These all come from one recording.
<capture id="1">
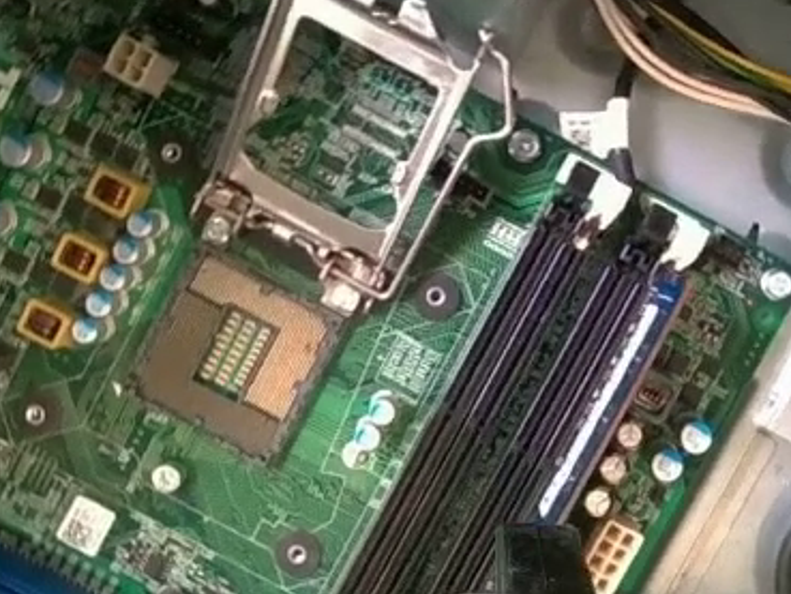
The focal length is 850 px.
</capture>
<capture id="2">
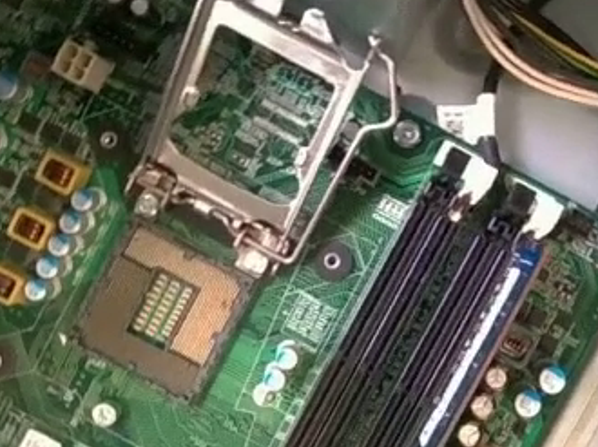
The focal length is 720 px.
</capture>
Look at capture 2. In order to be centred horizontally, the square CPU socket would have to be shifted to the right.
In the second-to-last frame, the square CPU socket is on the left.
